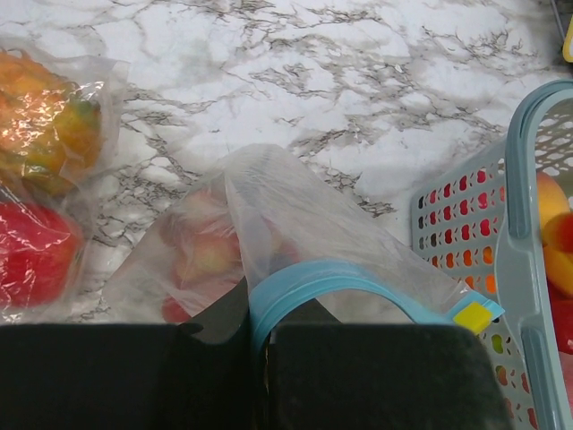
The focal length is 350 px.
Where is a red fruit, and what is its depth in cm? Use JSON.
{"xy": [40, 242], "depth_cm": 23.7}
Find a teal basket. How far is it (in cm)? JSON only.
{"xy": [474, 217], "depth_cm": 28.7}
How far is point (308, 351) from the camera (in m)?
0.03
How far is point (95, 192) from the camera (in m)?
0.32
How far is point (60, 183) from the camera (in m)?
0.25
